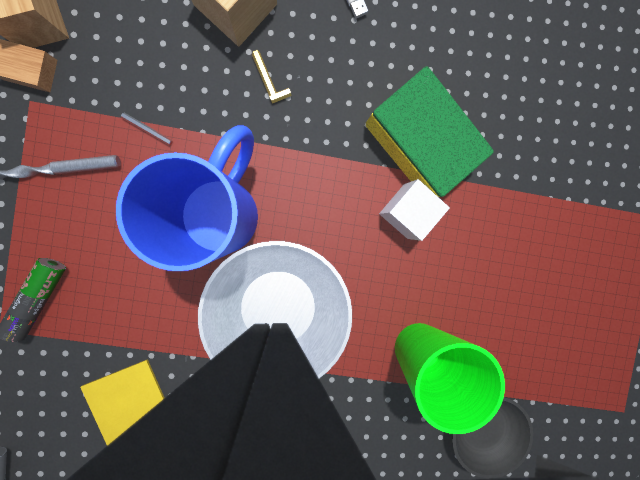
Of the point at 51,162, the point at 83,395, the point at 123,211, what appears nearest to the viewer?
the point at 123,211

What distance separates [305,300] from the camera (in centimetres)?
30.8

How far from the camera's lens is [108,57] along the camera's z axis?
0.292 metres

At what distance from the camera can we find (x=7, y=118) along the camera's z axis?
288 millimetres

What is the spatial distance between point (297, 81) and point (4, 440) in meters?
0.417

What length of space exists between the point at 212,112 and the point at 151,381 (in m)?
0.250

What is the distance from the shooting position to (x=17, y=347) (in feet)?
0.976

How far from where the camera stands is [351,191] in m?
0.311

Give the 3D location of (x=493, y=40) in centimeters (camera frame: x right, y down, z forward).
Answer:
(16.4, -18.9, 31.7)

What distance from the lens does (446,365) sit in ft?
1.005

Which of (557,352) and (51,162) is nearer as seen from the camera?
(51,162)

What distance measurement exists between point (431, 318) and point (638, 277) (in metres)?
0.217

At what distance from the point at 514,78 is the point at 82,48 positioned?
393 mm

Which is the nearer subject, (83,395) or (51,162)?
(51,162)

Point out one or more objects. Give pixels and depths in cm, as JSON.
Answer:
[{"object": "tile", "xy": [122, 398], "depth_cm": 30.4}, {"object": "mug", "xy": [188, 206], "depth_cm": 29.6}, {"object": "hex key", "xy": [268, 80], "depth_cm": 29.7}, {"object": "cup", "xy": [450, 378], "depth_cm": 29.4}, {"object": "sponge", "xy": [428, 134], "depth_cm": 27.7}, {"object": "bowl", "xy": [278, 297], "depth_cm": 30.6}]

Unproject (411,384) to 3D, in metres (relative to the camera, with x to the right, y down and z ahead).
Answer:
(0.069, 0.108, 0.251)

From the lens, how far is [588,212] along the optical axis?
33.0 centimetres

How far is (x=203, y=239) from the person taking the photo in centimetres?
29.9
